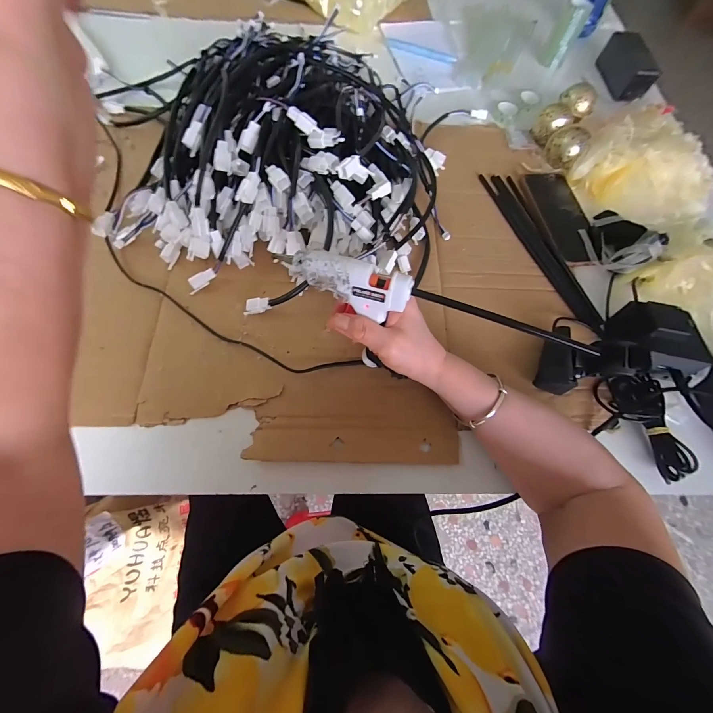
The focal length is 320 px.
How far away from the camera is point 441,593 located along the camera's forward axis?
9.67 inches

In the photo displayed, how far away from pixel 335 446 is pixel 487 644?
0.191 meters

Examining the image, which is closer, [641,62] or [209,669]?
[209,669]

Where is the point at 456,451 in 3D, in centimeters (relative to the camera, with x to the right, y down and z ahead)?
(10.6, 10.0, 33.5)

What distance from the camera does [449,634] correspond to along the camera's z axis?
22.1cm

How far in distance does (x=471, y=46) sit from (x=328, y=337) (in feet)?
2.340

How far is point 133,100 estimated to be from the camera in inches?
20.26

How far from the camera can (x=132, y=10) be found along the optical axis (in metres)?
0.621

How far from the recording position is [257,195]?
355 millimetres

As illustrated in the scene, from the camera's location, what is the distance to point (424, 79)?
60.4 cm

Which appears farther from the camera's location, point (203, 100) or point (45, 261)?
point (203, 100)

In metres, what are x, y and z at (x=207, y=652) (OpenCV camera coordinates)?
(-0.087, 0.174, 0.185)

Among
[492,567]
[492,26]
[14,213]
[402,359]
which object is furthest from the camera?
[492,567]

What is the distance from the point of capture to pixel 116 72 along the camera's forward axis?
1.808 ft

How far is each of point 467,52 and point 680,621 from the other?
88.6 cm

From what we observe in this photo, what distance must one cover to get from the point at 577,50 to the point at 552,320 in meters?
0.755

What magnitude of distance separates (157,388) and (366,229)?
0.300 meters

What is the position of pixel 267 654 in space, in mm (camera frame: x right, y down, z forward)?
(-53, 180, 190)

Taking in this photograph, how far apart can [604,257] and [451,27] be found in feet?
2.031

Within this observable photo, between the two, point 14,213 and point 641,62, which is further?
point 641,62

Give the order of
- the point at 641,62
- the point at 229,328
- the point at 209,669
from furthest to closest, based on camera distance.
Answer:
the point at 641,62 > the point at 229,328 > the point at 209,669

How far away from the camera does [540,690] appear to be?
192 mm

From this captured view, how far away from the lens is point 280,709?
0.172 meters
